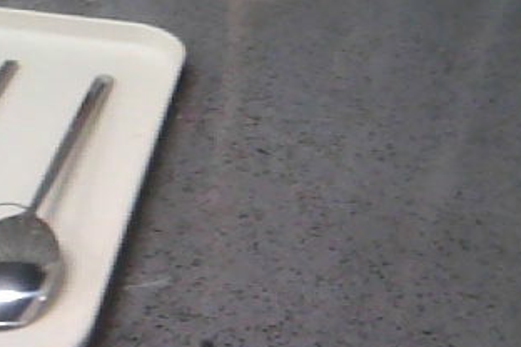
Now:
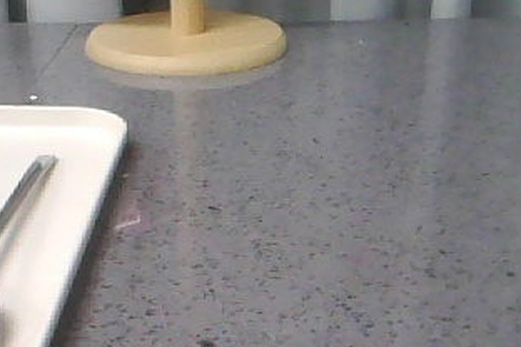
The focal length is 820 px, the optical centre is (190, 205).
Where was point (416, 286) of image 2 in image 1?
[449, 257]
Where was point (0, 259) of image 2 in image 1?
[60, 191]
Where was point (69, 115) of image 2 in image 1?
[126, 32]
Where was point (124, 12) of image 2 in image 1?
out of view
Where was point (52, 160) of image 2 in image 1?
[110, 82]
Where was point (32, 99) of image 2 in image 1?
[91, 1]
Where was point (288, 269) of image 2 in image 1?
[328, 227]
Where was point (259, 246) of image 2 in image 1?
[303, 198]
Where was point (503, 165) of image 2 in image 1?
out of view
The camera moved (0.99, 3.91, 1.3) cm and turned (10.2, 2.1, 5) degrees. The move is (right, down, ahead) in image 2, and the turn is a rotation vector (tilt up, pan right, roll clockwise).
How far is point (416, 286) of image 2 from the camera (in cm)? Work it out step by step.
Same point in image 1: (449, 257)
Lens distortion: small
Without the rotation = (449, 257) rotated by (-10.2, -2.1, -5) degrees = (432, 383)
Parallax in y = 383 − 286 = 97 px
Pixels from centre = 383 − 205 = 178 px
Depth = (focal length × move down − pixels from centre × move ahead) ÷ parallax = (820 × 3.91 − 178 × 1.3) ÷ 97 = (3206.2 − 231.4) ÷ 97 = 2974.8 ÷ 97 = 30.7 cm
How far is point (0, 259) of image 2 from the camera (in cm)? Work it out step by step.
Same point in image 1: (60, 191)
Lens distortion: small
Without the rotation = (60, 191) rotated by (-10.2, -2.1, -5) degrees = (33, 351)
Parallax in y = 351 − 259 = 92 px
Pixels from centre = 351 − 205 = 146 px
Depth = (focal length × move down − pixels from centre × move ahead) ÷ parallax = (820 × 3.91 − 146 × 1.3) ÷ 92 = (3206.2 − 189.8) ÷ 92 = 3016.4 ÷ 92 = 32.8 cm
